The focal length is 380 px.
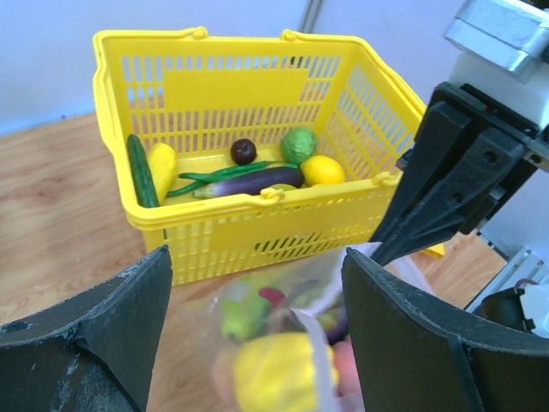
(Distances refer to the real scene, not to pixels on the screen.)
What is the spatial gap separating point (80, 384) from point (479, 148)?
8.62 inches

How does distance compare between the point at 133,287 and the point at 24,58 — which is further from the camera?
the point at 24,58

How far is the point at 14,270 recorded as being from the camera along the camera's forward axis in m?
0.515

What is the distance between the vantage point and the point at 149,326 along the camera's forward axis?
11.5cm

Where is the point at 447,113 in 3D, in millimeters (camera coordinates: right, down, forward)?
(100, -54, 223)

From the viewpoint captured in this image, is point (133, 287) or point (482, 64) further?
point (482, 64)

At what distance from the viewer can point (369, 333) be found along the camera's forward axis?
0.368 feet

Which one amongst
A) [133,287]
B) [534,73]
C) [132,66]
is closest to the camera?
[133,287]

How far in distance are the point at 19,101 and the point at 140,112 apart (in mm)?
244

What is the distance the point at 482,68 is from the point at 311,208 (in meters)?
0.271

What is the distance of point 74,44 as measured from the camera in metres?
0.646

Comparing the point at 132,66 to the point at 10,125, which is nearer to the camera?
the point at 132,66

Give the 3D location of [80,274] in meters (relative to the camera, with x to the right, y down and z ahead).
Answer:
(-0.282, 0.100, 0.536)

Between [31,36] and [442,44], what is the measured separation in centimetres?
75.2

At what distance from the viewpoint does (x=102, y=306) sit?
8.5 cm

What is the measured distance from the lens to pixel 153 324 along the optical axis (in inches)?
4.77

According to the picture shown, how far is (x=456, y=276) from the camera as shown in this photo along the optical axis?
71.6 cm

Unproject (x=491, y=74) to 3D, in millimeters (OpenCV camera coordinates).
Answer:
(119, -72, 212)

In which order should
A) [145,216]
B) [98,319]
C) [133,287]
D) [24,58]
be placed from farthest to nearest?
[24,58], [145,216], [133,287], [98,319]

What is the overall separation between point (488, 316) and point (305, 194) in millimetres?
345

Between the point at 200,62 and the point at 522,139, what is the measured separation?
482 millimetres

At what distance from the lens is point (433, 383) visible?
0.074 m

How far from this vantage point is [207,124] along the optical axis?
674 millimetres
